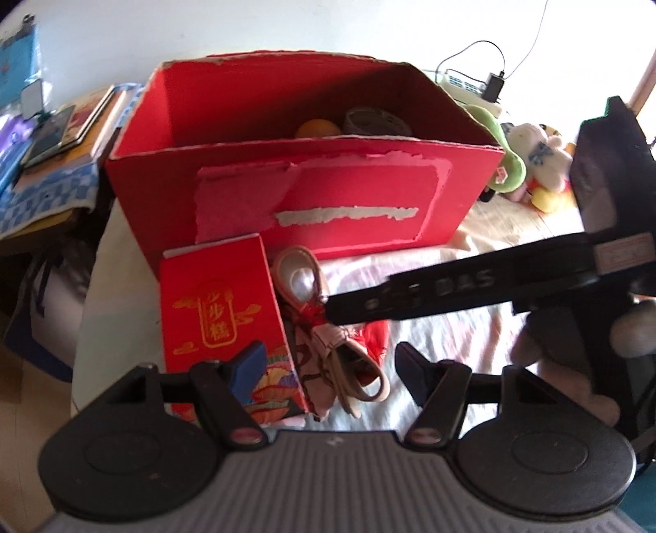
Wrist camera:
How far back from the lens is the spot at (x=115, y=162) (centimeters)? About 13.6cm.
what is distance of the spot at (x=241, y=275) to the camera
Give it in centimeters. About 20.3cm.
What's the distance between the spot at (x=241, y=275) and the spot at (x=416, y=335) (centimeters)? About 15.4cm.
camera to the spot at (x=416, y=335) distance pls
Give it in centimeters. About 25.7cm.
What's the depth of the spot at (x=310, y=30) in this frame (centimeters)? About 55.3cm.
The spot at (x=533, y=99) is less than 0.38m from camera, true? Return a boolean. False
